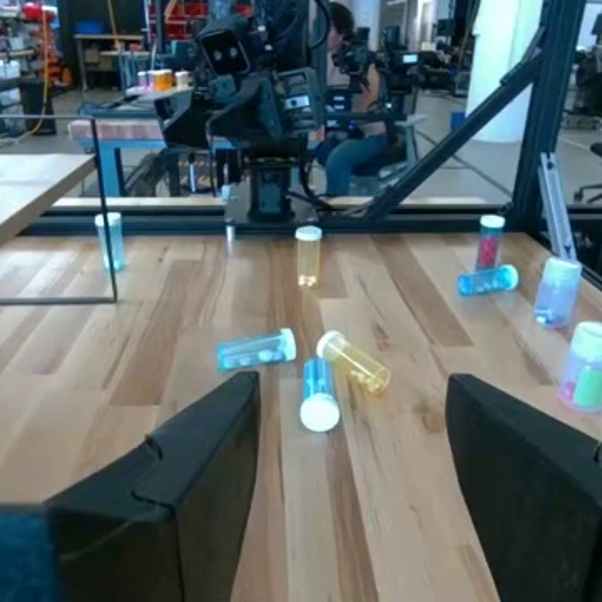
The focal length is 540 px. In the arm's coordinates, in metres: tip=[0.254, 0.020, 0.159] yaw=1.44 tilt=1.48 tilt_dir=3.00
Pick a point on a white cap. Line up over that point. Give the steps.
White cap: pixel (599, 336)
Where the gripper would land: below the image
Offset right in the image ≈ 0.192 m
Offset up in the image ≈ 0.242 m
Image right, in the arm's axes = (cos(yaw), sin(yaw)) = (cos(1.44), sin(1.44)) = (0.130, 0.991)
Image up, in the arm's axes = (-sin(yaw), cos(yaw)) = (-0.991, 0.130)
Move = offset right · image right + offset up · image up = 0.192 · (0.130, 0.991) + 0.242 · (-0.991, 0.130) = (-0.215, 0.222) m
New position = tip + move = (0.254, 0.020) + (-0.215, 0.222) = (0.039, 0.242) m
Length of the move = √((-0.215)² + 0.222²) = 0.309 m
Lined up before the move (within 0.02 m)? 0.309 ≥ 0.02, so no
